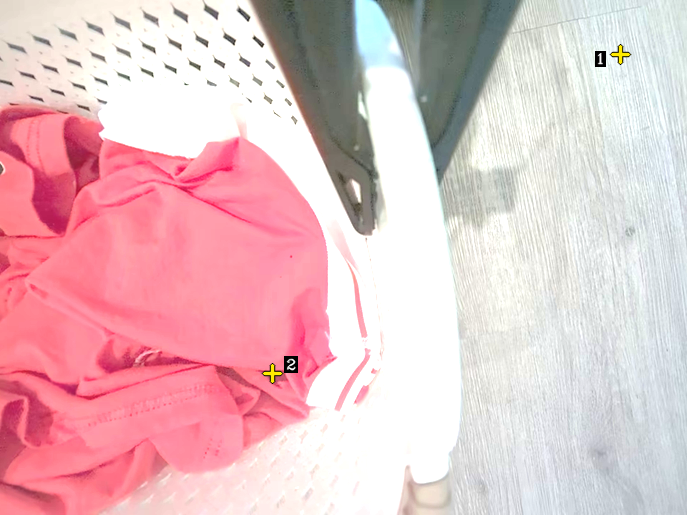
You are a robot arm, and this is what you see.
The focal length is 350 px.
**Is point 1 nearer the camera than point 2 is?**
No

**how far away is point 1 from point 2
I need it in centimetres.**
45.8 centimetres

